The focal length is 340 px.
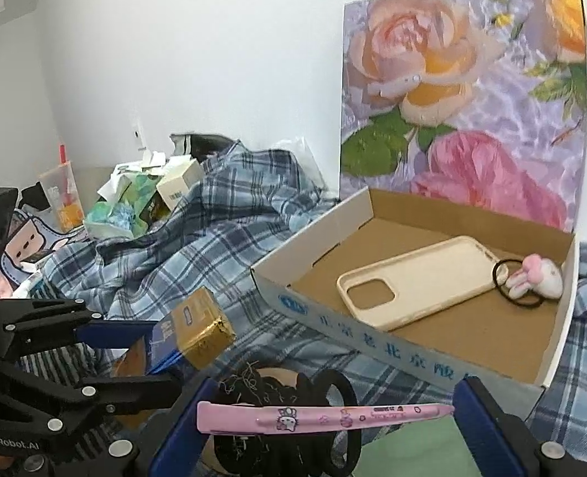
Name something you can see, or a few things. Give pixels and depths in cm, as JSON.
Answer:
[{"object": "pink hair clip", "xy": [312, 415], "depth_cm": 8.8}]

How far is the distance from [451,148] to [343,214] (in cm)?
13.9

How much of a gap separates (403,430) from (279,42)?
0.55 metres

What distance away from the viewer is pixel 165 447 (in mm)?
68

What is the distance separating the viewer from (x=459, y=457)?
13.9 cm

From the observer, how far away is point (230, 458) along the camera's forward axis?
0.308ft

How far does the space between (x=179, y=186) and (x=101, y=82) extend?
96.0cm

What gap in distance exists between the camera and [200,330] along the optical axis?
0.16m

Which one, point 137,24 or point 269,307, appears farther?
point 137,24

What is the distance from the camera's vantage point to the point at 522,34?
234 mm

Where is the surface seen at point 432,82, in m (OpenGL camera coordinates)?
(0.145, 0.177, -0.324)

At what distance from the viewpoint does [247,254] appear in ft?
1.28

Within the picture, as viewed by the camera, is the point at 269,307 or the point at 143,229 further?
the point at 143,229

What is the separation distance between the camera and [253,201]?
47.5cm

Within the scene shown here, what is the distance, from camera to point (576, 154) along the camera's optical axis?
22.7 centimetres

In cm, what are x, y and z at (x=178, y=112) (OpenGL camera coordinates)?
(-29.0, 31.9, -77.9)

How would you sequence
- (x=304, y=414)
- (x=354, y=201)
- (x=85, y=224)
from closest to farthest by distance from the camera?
(x=304, y=414)
(x=354, y=201)
(x=85, y=224)

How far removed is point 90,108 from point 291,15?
122.8 cm
